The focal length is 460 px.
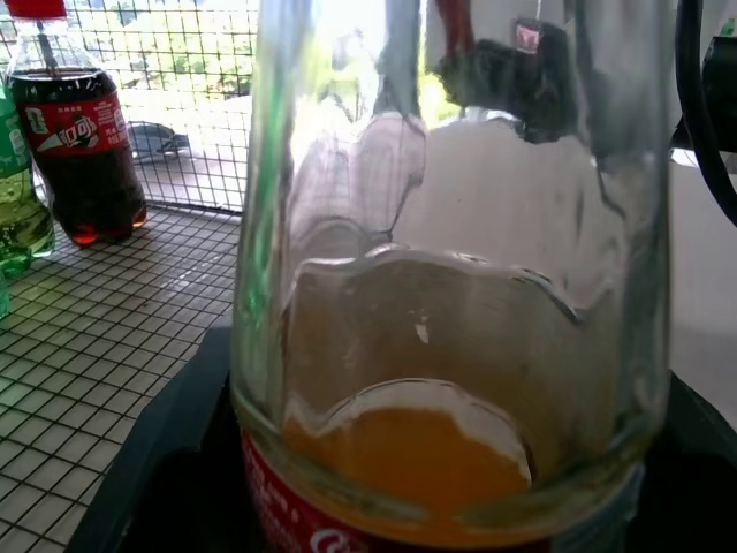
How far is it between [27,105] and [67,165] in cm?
3.9

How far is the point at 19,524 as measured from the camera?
0.16 meters

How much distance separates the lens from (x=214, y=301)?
0.898 feet

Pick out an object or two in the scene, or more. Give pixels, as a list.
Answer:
- bottle [449, 289]

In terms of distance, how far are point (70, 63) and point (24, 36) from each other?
2.4 cm

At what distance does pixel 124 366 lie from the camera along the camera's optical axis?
22.8cm

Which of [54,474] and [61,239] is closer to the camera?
[54,474]

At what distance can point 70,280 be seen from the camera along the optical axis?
29.2 centimetres

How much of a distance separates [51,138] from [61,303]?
0.342ft

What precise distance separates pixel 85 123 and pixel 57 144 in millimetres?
22

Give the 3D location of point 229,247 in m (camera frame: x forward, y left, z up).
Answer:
(0.328, 0.100, 0.023)

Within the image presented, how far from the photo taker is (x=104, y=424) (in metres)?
0.20

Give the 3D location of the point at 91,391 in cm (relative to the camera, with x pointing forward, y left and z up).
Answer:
(21.4, 13.2, -5.4)

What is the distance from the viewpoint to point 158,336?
0.25m

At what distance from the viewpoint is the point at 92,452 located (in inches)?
7.38

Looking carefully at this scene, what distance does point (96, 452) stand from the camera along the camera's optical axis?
0.19 meters

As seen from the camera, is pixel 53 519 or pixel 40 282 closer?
pixel 53 519

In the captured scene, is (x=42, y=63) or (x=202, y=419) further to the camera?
(x=42, y=63)
